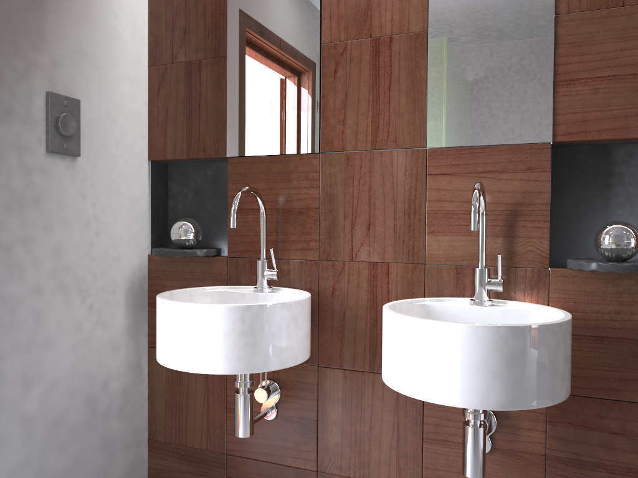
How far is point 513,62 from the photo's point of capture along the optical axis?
1.42 metres

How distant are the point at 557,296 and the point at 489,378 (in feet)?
1.45

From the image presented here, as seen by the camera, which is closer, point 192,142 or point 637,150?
point 637,150

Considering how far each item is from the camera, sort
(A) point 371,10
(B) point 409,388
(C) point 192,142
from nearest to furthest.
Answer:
(B) point 409,388
(A) point 371,10
(C) point 192,142

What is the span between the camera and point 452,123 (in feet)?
4.86

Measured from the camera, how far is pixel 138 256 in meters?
1.84

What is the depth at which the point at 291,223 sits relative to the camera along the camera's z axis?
5.49ft

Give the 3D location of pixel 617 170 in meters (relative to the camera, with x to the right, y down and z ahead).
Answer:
(0.78, -0.18, 1.44)

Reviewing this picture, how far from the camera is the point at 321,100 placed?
163 cm

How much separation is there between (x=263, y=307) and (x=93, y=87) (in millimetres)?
875

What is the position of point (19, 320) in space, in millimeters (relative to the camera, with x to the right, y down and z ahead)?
(-773, 209, 1423)

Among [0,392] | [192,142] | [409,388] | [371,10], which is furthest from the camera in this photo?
[192,142]

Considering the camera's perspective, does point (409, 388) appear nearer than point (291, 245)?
Yes

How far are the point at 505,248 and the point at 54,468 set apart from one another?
1370 mm

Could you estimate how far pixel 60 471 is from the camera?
1.55 m

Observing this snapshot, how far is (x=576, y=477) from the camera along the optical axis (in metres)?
1.39

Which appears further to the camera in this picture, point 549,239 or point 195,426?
point 195,426

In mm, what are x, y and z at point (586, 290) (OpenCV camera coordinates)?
(663, 129, 1369)

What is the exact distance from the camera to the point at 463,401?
3.55 feet

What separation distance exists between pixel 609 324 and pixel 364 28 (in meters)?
1.02

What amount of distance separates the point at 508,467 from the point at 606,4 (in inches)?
46.9

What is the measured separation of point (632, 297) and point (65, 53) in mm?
1621

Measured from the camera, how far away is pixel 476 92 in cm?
146
